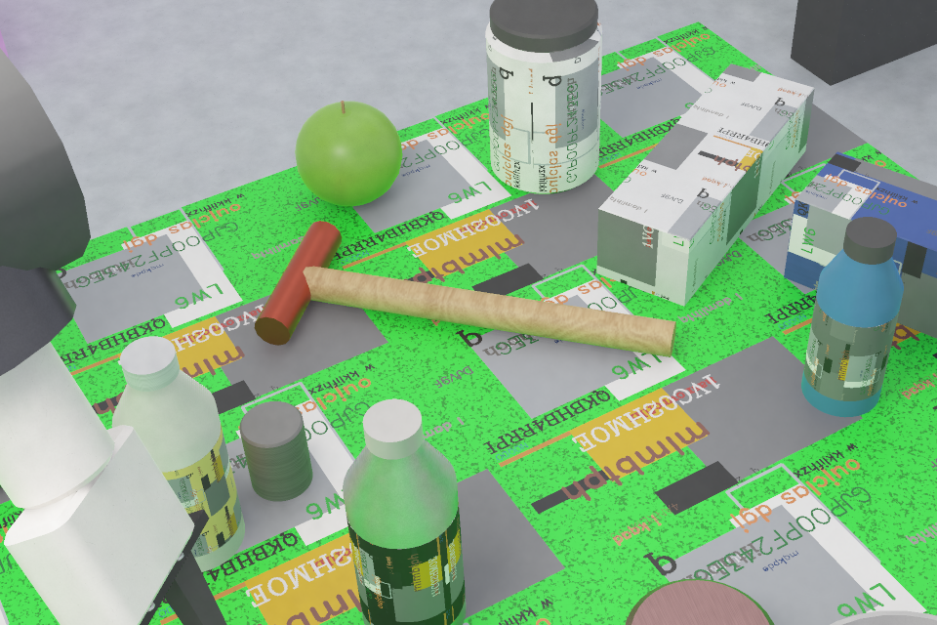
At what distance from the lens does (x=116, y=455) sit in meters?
0.578

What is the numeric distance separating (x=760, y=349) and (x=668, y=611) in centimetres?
26.0

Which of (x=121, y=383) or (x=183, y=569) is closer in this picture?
(x=183, y=569)

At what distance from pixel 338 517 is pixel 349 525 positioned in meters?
0.130

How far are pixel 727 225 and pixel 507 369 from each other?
0.664 ft

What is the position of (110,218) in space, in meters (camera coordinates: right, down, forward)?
(-0.616, -0.162, 2.382)

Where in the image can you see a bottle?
(854, 321)

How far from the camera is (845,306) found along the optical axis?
0.851 m

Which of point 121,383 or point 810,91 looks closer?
point 121,383

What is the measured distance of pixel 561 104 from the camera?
103.8 centimetres

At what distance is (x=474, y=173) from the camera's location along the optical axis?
1126 millimetres

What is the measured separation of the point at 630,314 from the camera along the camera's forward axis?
0.959m

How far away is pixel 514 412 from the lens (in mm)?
927

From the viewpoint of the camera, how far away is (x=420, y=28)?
2.799 metres

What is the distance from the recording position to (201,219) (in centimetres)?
109.6

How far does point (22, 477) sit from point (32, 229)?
101 mm

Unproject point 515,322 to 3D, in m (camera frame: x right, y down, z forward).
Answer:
(0.033, 0.007, 0.967)

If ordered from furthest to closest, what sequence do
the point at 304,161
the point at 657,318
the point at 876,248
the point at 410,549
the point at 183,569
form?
1. the point at 304,161
2. the point at 657,318
3. the point at 876,248
4. the point at 410,549
5. the point at 183,569
